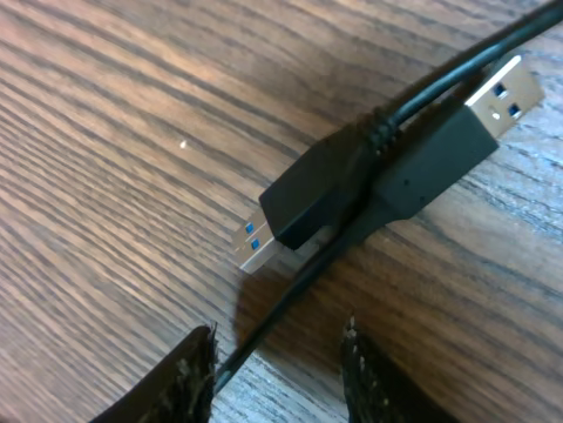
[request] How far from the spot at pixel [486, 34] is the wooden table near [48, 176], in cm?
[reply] 12.9 centimeters.
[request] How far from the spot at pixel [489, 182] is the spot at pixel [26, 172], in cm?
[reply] 13.6 centimeters.
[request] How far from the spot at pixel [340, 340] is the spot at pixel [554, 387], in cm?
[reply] 4.8 centimeters.
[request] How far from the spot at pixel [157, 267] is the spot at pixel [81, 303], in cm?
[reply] 3.2 centimeters.
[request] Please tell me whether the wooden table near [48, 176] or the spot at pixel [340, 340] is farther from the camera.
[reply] The wooden table near [48, 176].
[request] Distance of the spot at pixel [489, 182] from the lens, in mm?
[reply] 84 millimeters.
